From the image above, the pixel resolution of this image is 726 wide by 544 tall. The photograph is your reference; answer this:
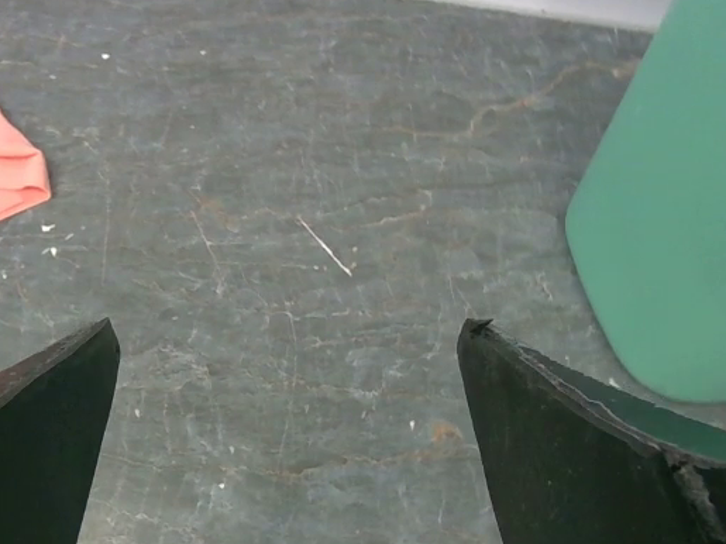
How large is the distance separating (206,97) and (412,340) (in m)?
0.298

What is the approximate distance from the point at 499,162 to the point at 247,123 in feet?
0.735

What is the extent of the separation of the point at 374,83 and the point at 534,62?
0.508ft

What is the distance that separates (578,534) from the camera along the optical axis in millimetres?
93

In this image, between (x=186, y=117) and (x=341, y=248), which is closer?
(x=341, y=248)

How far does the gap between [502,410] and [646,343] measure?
33.2 cm

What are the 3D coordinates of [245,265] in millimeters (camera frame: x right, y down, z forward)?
(-93, -5, 473)

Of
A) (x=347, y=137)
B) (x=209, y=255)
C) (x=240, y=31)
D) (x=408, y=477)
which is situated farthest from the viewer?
(x=240, y=31)

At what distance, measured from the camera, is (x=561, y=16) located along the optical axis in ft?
2.066

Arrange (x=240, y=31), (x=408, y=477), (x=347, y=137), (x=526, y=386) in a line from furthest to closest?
(x=240, y=31)
(x=347, y=137)
(x=408, y=477)
(x=526, y=386)

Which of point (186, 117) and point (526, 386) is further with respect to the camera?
point (186, 117)

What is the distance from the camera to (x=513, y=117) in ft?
1.839

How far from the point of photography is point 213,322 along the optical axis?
1.471 feet

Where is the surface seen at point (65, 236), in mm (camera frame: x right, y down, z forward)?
(-245, -30, 476)

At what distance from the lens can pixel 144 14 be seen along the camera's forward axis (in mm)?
608

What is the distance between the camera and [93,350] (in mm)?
125

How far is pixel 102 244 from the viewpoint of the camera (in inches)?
18.68

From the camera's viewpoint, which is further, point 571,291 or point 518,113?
point 518,113

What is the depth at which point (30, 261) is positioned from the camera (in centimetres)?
46.3

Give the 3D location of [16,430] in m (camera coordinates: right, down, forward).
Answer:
(-0.054, 0.025, 0.090)

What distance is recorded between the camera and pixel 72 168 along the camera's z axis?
0.510m

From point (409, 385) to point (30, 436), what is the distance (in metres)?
0.356

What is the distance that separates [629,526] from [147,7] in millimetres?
670
